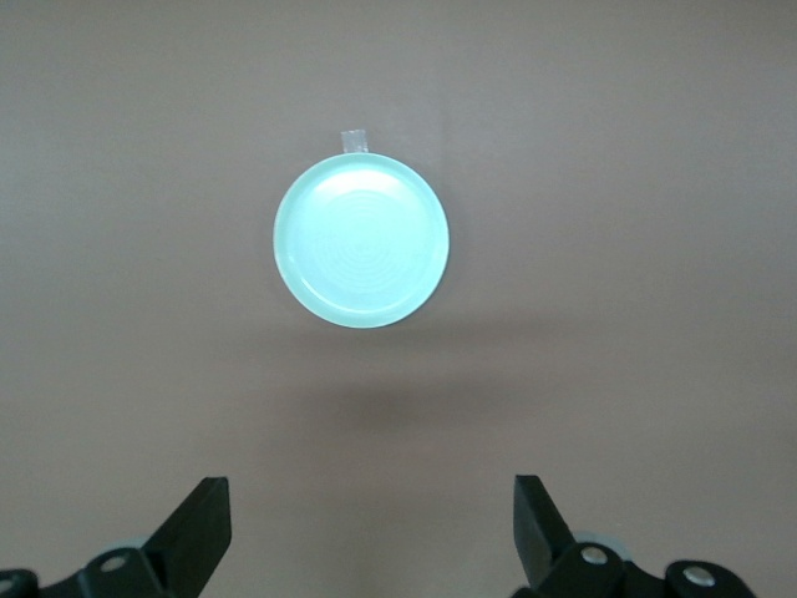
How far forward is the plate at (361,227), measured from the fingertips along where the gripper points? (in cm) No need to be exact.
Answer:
37 centimetres
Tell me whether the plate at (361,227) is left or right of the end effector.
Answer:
Left
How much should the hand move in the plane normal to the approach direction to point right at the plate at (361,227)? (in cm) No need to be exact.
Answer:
3 centimetres left, 11 centimetres up
